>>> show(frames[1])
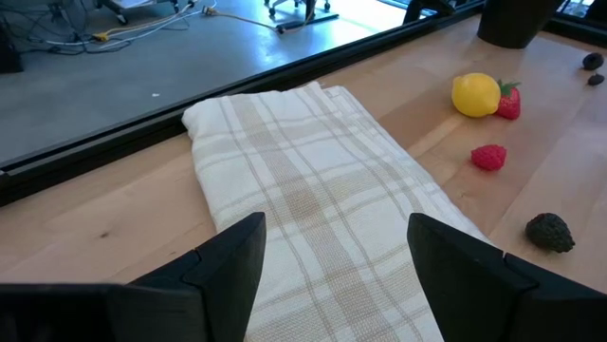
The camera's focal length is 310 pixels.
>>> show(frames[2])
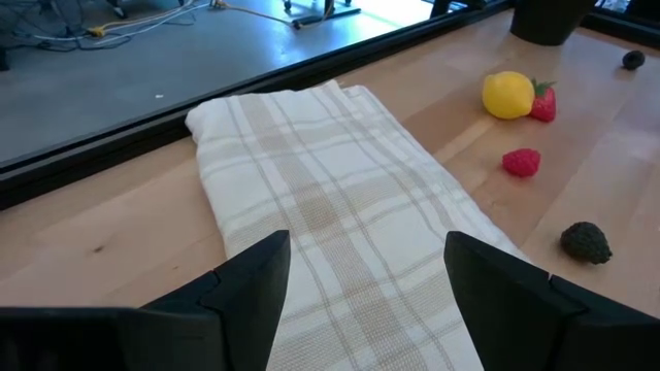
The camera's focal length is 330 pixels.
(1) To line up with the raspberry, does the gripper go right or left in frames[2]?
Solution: right
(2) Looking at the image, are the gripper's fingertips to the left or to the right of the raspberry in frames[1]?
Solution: left
